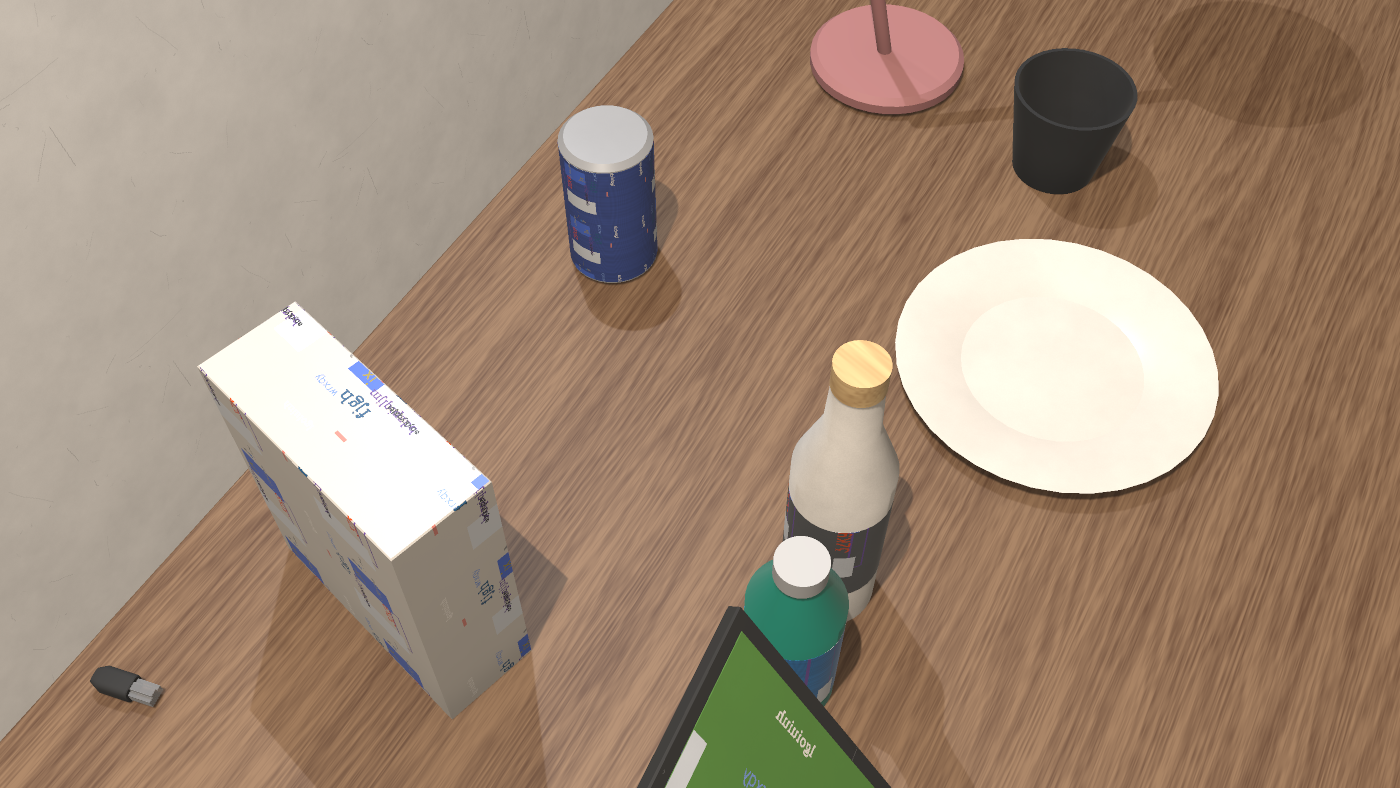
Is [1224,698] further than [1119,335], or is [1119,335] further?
[1119,335]

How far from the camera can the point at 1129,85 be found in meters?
1.008

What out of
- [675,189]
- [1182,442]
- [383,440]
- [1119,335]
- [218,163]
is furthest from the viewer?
[218,163]

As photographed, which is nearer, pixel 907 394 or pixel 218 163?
pixel 907 394

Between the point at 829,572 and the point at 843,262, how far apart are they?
0.373 meters

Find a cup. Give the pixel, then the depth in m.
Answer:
(1068, 102), 1.058 m

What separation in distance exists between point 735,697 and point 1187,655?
33.0 cm

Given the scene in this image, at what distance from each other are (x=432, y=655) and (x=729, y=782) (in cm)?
18.5

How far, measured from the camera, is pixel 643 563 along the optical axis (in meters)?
0.857

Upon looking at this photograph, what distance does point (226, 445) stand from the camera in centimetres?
146.2

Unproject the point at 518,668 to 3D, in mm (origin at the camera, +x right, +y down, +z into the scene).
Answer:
(-111, 168, 814)

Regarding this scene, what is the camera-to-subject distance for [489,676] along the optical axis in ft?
2.615

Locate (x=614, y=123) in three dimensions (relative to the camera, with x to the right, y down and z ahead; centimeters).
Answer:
(-5.9, -18.7, 91.9)

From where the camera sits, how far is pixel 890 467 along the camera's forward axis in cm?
71.9

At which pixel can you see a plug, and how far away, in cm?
(125, 685), 79.3 cm

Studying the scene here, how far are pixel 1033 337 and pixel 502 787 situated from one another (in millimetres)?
484

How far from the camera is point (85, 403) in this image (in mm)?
1239

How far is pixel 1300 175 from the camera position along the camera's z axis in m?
1.062

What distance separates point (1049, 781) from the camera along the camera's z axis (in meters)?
0.774
